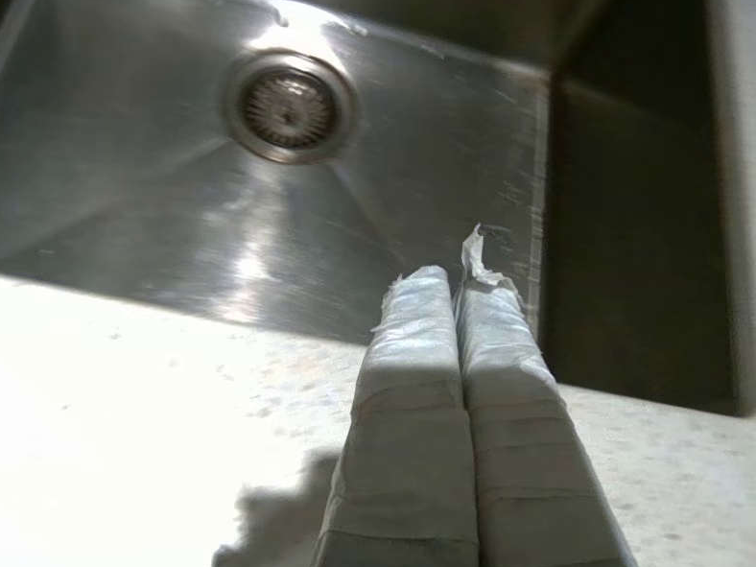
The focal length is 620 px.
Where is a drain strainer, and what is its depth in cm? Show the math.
Position in the image: (287, 97)
Opposite edges: (229, 88), (347, 127)
Span in the image = sqrt((347 - 229)**2 + (127 - 88)**2) = 124 px
True span ~ 11.0 cm
Depth = focal length * true span / span in the image = 620 * 11.0 / 124 = 55.0 cm
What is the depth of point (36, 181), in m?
0.481
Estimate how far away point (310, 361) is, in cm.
22.1
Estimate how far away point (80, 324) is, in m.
0.210
